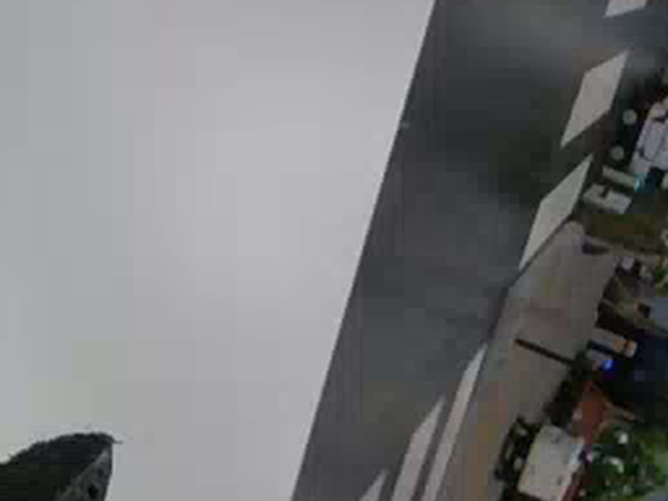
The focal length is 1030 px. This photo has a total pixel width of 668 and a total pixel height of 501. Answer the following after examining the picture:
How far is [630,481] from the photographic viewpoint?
11.841 meters

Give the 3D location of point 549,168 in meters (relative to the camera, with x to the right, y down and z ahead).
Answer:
(1.435, -0.547, 6.737)

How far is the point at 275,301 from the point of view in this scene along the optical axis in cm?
57.4

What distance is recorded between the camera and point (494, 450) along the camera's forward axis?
352.28 inches

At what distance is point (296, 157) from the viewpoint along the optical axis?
0.521 meters

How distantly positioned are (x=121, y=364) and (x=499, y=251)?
5.767 metres

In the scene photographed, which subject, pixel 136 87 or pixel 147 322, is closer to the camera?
pixel 136 87

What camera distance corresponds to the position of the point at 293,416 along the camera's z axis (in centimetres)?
67.7

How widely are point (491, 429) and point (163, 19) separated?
8345 mm

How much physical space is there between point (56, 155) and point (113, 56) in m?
0.037

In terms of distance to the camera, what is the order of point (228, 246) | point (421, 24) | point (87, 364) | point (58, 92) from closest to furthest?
point (58, 92)
point (87, 364)
point (228, 246)
point (421, 24)

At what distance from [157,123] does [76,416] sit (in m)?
0.122

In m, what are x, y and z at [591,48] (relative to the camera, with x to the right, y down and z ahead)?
(1.634, -1.293, 6.344)

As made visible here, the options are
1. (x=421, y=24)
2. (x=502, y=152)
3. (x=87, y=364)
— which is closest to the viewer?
(x=87, y=364)

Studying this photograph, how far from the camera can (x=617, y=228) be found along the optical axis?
29.005 ft

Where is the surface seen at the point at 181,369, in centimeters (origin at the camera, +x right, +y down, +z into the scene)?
(-6.8, 5.4, 50.0)

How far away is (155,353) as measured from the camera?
1.548 feet

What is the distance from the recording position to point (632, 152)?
957.0 centimetres

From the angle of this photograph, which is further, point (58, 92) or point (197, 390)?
point (197, 390)

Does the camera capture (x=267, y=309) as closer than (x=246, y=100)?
No

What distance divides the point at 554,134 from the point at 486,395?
213.5 centimetres

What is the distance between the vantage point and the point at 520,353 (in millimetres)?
8278

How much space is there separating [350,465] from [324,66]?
4.337m
